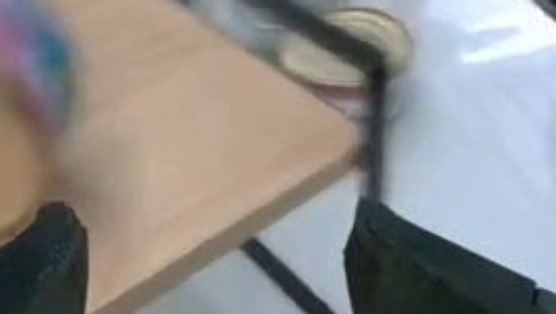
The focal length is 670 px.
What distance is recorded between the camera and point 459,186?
0.428 meters

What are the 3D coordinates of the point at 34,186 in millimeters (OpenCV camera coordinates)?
(-69, 9, 182)

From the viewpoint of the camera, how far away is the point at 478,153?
0.446m

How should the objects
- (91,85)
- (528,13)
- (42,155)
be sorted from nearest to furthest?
(42,155) → (91,85) → (528,13)

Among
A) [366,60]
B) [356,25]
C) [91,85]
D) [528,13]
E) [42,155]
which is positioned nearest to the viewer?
[42,155]

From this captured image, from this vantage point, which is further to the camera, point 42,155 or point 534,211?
point 534,211

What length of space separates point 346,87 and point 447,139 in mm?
76

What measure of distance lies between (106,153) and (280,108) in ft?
0.211

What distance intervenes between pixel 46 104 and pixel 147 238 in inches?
2.09

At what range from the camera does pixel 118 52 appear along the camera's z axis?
276 mm

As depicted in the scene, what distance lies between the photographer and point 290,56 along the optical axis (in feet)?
1.509

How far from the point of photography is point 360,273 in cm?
10.2

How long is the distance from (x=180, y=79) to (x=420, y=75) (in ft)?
0.924

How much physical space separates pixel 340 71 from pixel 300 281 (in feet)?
0.461

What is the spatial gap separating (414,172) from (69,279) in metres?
0.369

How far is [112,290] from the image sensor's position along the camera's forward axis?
7.42 inches

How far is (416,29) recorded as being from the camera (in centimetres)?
54.5

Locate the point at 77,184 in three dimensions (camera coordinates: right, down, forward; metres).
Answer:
(-0.068, 0.010, 0.221)

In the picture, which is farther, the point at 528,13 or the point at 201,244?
the point at 528,13

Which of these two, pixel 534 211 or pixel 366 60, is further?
pixel 534 211

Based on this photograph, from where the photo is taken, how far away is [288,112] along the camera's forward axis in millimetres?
244

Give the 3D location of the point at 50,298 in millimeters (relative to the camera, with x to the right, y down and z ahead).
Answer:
(-27, 17, 77)

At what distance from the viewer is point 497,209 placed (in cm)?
41.4
